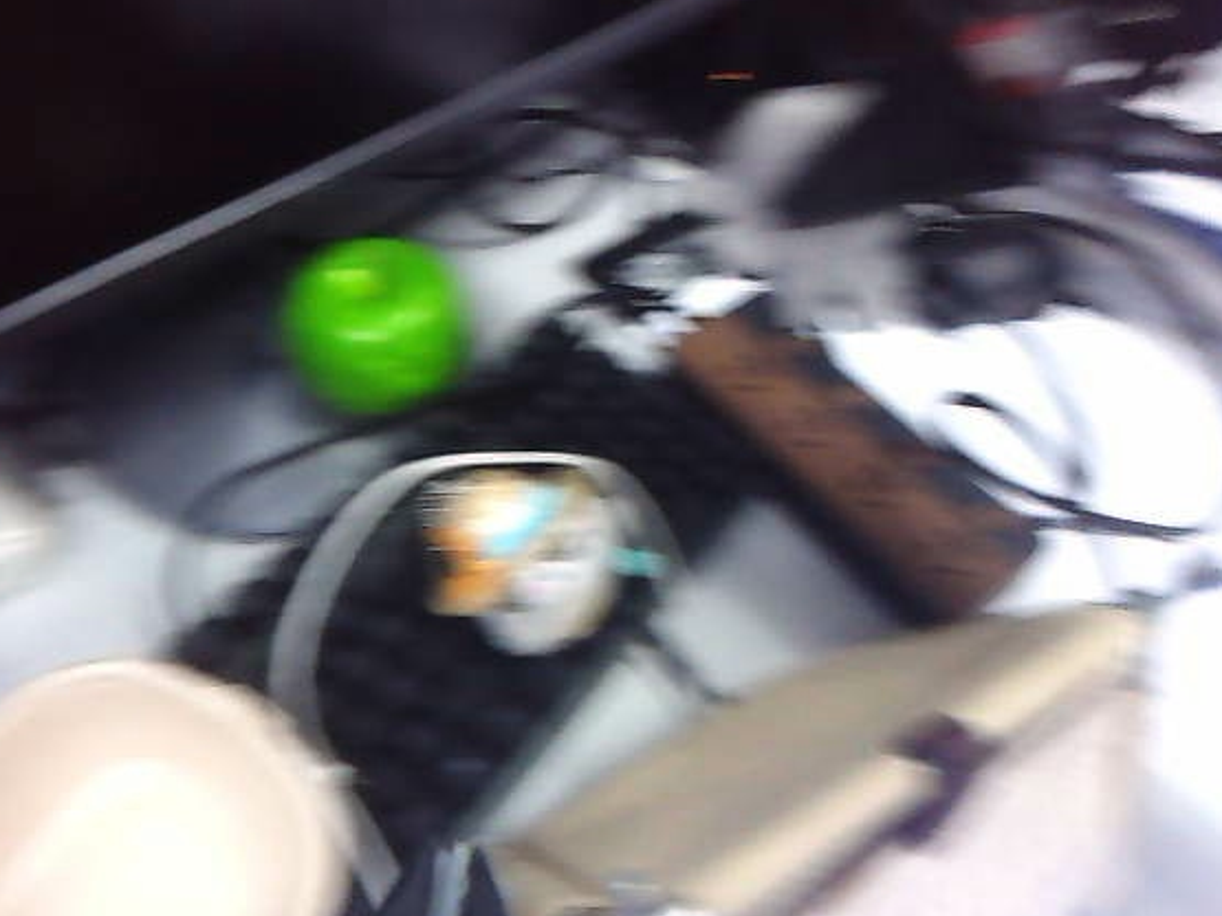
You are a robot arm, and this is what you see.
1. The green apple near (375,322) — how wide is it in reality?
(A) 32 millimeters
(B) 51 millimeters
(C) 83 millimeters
(C) 83 millimeters
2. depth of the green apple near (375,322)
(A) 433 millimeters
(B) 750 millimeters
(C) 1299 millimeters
(A) 433 millimeters
